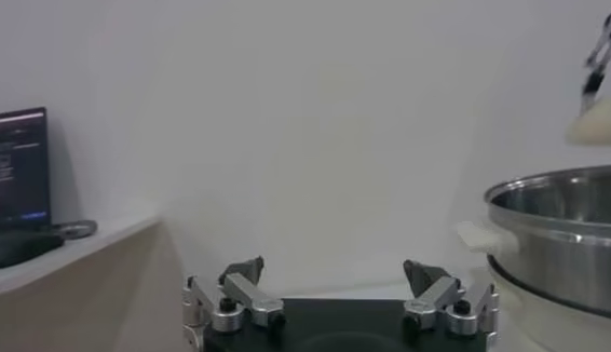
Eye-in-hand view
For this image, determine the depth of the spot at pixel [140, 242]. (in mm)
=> 805
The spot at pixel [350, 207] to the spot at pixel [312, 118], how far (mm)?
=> 196
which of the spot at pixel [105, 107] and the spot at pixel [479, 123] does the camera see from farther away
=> spot at pixel [105, 107]
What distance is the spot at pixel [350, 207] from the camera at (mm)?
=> 724
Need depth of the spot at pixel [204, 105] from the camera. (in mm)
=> 741
